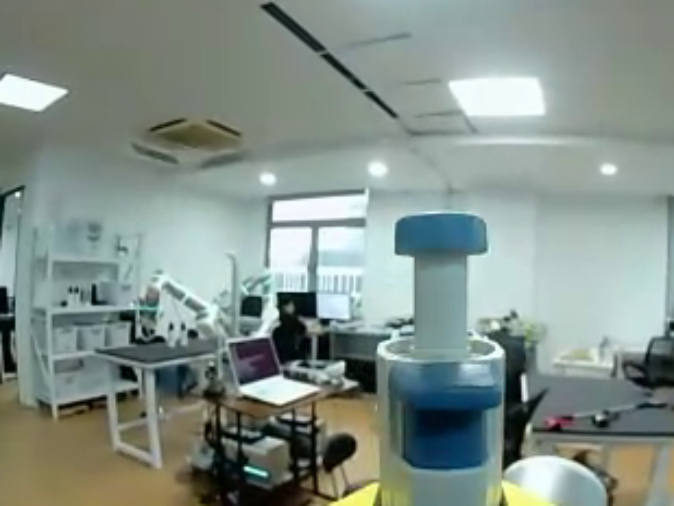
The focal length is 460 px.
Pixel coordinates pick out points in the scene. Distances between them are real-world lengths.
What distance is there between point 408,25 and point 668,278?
4.145 meters

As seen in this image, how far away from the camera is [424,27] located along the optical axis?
2.224m

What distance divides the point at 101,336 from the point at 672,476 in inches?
202.74

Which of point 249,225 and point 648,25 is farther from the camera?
point 249,225

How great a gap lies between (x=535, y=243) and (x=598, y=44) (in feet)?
10.480

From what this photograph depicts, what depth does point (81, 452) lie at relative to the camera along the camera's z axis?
2.871 m

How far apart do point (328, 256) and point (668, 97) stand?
14.685 feet

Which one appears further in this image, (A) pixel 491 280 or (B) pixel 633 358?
(A) pixel 491 280

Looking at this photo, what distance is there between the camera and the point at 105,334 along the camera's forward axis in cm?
425.6

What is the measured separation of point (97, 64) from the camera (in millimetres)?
2548

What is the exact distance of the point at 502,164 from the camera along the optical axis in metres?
4.308

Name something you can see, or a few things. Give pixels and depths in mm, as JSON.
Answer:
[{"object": "pipette", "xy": [441, 426], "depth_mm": 81}]

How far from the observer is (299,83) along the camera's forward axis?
10.060 ft

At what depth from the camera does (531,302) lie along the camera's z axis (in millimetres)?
4825

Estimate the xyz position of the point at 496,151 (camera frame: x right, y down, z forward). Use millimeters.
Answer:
(1397, -947, 3951)

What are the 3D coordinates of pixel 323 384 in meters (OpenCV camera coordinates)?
(-0.080, 0.684, 2.361)

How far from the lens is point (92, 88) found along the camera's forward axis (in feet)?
9.502

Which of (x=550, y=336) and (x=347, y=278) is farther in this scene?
(x=347, y=278)
